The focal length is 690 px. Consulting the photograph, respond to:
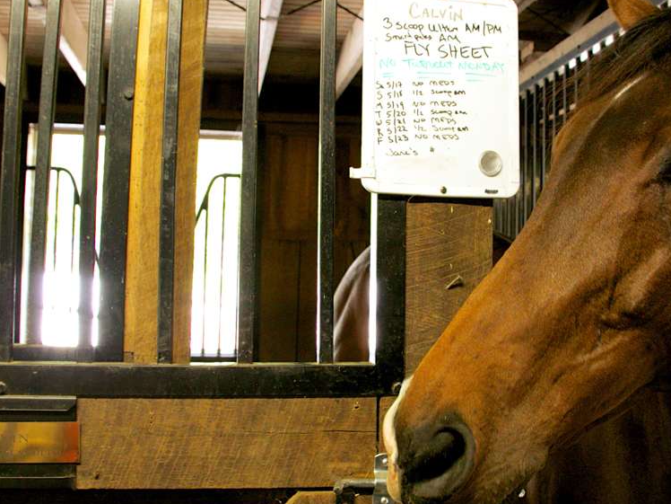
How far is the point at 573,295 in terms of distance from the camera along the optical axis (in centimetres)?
79

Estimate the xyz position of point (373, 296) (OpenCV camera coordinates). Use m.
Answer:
(0.06, 0.07, 1.08)

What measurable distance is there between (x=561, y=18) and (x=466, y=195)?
302 cm

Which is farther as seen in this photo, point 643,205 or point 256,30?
point 256,30

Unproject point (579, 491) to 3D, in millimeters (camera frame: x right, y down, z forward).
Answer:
(442, 433, 1213)

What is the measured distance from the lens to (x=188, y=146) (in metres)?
1.09

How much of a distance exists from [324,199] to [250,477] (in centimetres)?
43

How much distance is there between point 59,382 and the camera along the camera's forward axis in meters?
1.00

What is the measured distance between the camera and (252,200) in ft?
3.60

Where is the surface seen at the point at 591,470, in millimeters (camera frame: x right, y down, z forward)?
(460, 392, 1204)

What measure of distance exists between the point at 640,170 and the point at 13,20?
0.94 meters

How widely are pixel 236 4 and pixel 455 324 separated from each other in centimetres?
341

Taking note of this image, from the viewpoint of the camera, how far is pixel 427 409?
0.74 m

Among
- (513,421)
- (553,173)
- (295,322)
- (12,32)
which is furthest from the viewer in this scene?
(295,322)

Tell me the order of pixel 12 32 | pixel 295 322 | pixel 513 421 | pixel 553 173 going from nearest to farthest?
pixel 513 421
pixel 553 173
pixel 12 32
pixel 295 322

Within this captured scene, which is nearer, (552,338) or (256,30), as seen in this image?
(552,338)

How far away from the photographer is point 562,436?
0.79m

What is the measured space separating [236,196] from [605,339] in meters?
5.25

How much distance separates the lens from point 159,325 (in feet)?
3.43

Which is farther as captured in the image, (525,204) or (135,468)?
(525,204)

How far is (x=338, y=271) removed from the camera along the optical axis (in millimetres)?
5519

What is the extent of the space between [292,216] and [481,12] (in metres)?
4.60

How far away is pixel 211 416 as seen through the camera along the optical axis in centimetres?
102
